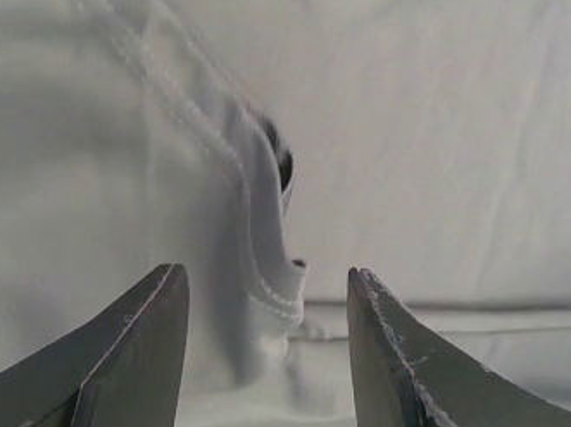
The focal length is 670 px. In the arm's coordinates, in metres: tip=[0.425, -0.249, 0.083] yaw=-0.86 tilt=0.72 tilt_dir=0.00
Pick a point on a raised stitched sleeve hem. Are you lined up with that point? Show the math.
Raised stitched sleeve hem: pixel (259, 240)
Where the gripper would land if lowered straight down: (158, 186)
Gap right in the picture: about 0.034 m
Gap up in the picture: about -0.025 m
Picture right, in the arm's axes = (cos(yaw), sin(yaw)) = (cos(-0.86), sin(-0.86)) = (0.652, -0.758)
Picture up, in the arm's axes = (-sin(yaw), cos(yaw)) = (0.758, 0.652)
Move = gap right * picture right + gap up * picture up = 0.034 * (0.652, -0.758) + (-0.025) * (0.758, 0.652) = (0.003, -0.042) m
New position = tip + move = (0.425, -0.249) + (0.003, -0.042) = (0.428, -0.291) m
Distance to move = sqrt(0.003^2 + (-0.042)^2) = 0.042 m
Lined up (within 0.02 m)? 0.042 >= 0.02, so no
